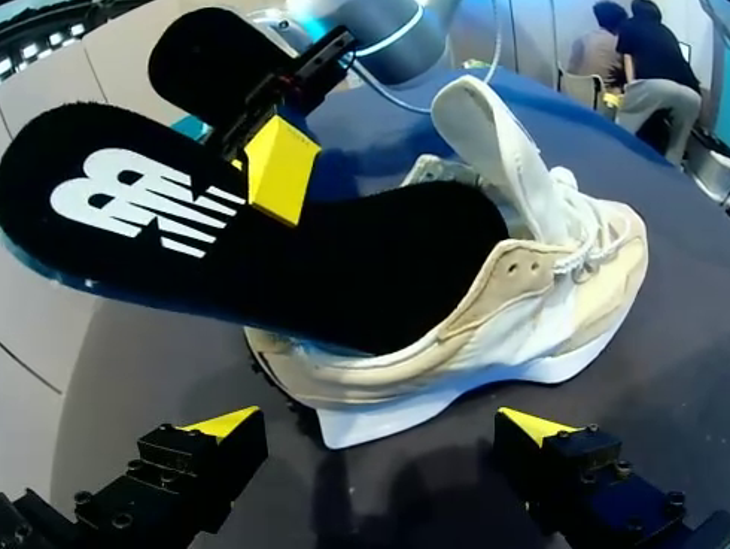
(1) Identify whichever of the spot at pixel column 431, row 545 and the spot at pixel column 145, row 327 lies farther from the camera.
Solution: spot at pixel column 145, row 327
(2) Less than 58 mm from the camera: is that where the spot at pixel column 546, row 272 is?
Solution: no
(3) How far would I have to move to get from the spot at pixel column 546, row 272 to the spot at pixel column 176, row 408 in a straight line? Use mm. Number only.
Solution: 293
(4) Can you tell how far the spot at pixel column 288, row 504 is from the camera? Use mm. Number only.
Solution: 157
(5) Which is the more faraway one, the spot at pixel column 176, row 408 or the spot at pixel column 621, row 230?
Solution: spot at pixel column 176, row 408
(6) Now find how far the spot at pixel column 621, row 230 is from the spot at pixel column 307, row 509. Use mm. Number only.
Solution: 270
